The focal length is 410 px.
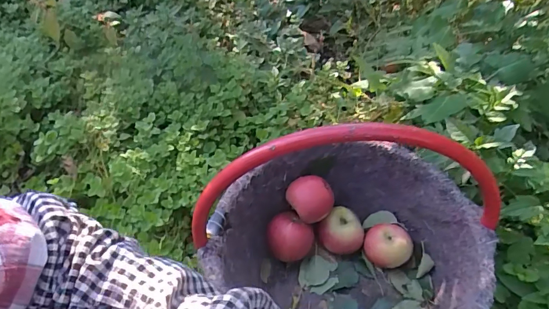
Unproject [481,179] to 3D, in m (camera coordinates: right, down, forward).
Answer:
(0.242, 0.029, 0.477)

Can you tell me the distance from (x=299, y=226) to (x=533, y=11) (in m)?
0.610

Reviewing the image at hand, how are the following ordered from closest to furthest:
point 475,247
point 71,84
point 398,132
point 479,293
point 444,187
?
point 398,132, point 479,293, point 475,247, point 444,187, point 71,84

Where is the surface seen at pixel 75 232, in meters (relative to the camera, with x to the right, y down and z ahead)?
(-0.159, 0.062, 0.326)

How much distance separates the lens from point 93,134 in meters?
0.830

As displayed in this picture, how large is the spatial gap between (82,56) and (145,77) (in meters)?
0.217

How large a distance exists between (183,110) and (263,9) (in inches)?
18.41

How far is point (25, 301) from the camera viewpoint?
288 mm

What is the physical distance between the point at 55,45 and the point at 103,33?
4.76 inches

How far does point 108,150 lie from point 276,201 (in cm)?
37.5

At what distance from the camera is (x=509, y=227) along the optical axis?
0.610 meters

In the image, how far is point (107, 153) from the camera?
0.836 m

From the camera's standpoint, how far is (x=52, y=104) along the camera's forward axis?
937 millimetres

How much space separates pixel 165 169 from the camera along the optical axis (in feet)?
2.605

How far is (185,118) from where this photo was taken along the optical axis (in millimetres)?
858

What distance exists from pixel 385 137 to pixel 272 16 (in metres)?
0.862

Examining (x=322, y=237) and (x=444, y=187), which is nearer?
(x=444, y=187)

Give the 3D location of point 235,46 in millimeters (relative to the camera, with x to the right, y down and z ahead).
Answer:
(-101, -278, 1059)

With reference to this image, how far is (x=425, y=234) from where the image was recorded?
2.257 feet

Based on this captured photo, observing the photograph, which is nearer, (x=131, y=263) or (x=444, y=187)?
(x=131, y=263)

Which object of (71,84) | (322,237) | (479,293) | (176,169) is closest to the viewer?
(479,293)

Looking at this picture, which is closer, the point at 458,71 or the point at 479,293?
the point at 479,293

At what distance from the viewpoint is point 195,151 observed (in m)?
0.789
